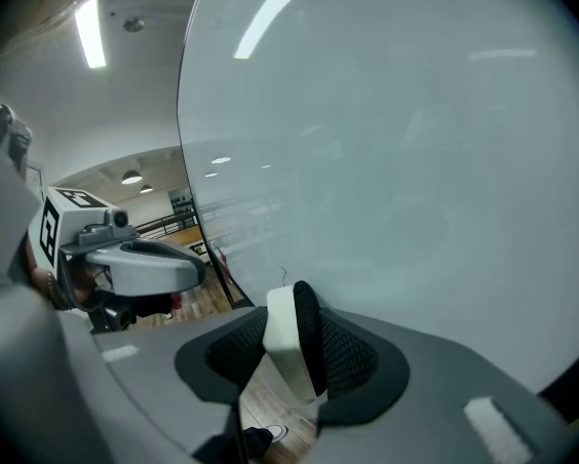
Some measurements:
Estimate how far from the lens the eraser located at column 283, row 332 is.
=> 89 millimeters
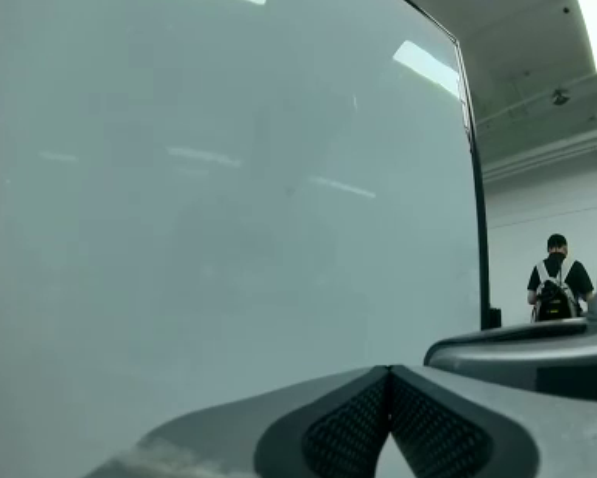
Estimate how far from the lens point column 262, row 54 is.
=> 193 millimeters
